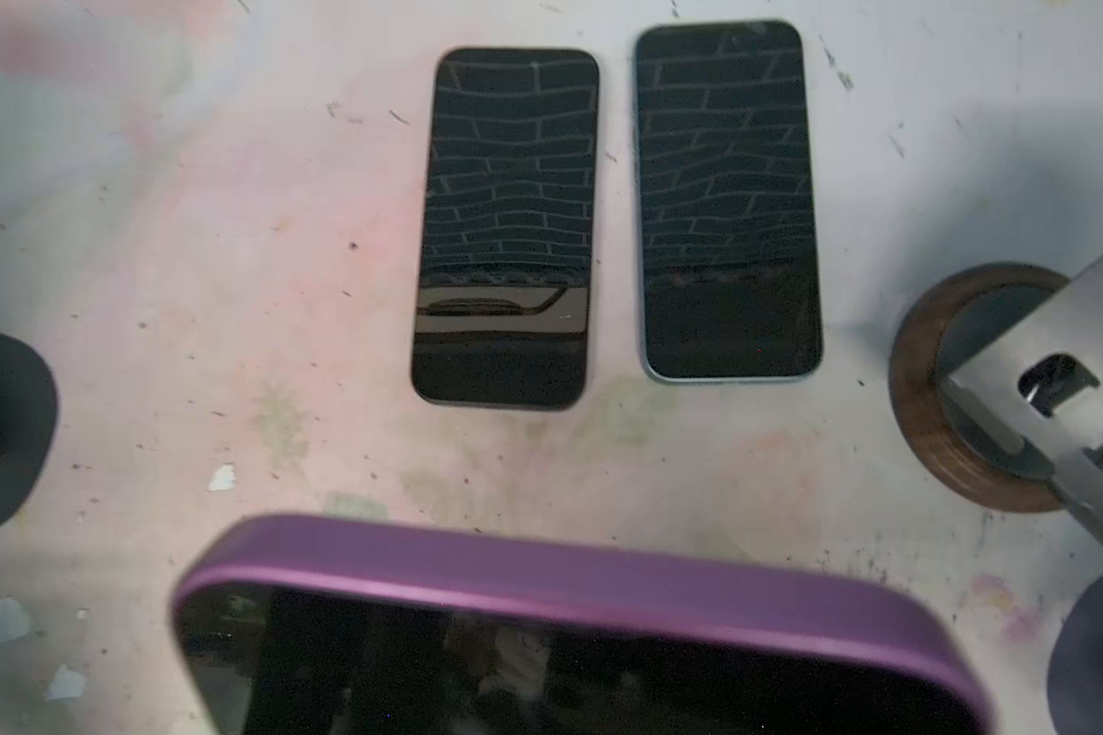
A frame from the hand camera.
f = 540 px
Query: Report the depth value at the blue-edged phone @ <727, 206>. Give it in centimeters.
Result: roughly 22 cm
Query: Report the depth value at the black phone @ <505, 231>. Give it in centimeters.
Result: roughly 23 cm
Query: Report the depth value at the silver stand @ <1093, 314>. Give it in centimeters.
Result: roughly 16 cm
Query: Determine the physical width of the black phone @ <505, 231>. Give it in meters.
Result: roughly 0.07 m
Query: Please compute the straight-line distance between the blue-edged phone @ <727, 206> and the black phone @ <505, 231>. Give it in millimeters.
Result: roughly 92 mm
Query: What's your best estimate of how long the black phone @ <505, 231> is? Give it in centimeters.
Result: roughly 15 cm
